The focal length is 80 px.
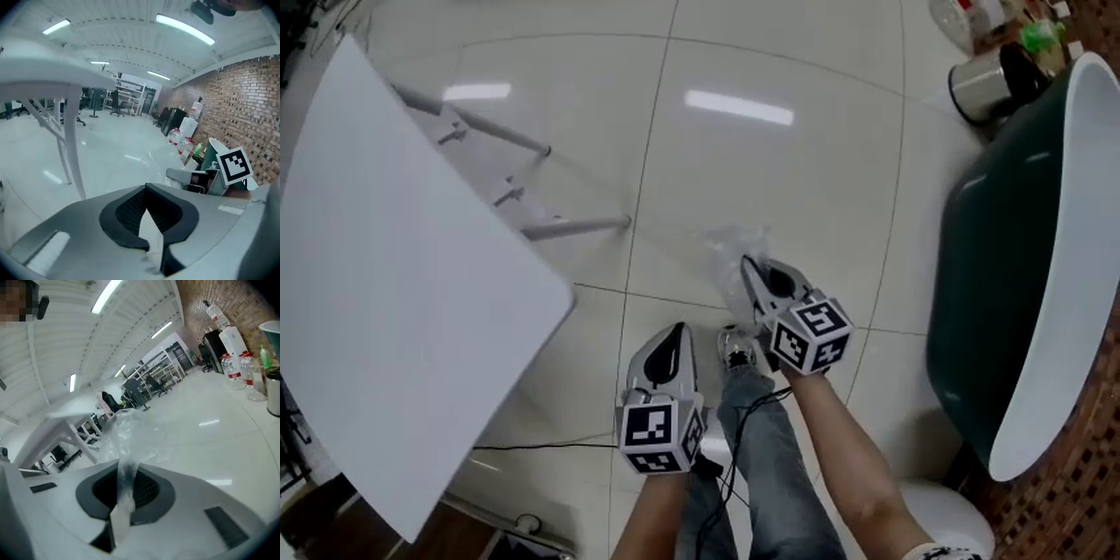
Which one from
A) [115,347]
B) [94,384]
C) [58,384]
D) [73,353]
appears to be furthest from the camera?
[94,384]

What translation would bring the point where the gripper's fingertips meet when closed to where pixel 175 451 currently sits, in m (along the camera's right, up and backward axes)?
(0.369, -0.246, -0.642)

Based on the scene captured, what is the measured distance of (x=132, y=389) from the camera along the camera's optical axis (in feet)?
8.493

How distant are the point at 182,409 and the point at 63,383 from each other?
418.5cm

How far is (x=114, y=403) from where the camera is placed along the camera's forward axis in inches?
68.78

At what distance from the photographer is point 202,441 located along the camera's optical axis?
0.652 meters

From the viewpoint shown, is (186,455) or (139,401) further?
(139,401)

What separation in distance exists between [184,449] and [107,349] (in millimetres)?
3894

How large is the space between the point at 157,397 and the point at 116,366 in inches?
126.34

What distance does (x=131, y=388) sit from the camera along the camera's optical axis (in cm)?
257.9

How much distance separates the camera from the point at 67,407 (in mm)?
3045

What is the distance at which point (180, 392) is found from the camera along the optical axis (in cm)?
226.7

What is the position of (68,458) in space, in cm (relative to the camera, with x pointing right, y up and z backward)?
(-306.0, -173.2, -261.2)

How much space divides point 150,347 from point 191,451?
16.868 ft

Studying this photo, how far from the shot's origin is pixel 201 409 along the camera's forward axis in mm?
1033

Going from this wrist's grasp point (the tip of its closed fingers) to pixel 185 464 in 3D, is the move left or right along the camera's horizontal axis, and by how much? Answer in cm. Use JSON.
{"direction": "right", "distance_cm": 38.6}

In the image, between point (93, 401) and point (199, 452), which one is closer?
point (199, 452)

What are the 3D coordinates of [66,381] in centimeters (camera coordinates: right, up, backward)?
(-300.9, 161.6, -243.6)

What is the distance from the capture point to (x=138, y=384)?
8.518 ft

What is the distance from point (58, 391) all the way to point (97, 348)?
2.478 meters

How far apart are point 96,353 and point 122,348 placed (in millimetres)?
1143

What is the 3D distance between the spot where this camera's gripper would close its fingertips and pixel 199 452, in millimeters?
733

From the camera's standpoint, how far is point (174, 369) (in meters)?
3.554

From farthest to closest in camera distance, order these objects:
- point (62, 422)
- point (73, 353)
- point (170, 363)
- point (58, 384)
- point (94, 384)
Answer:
point (94, 384) → point (170, 363) → point (58, 384) → point (73, 353) → point (62, 422)

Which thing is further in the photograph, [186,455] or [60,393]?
[60,393]

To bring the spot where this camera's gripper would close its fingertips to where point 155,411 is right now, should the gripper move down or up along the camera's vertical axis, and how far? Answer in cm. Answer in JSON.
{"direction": "up", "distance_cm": 25.7}

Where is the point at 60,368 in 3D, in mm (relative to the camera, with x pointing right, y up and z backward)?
(-2486, 1706, -1662)
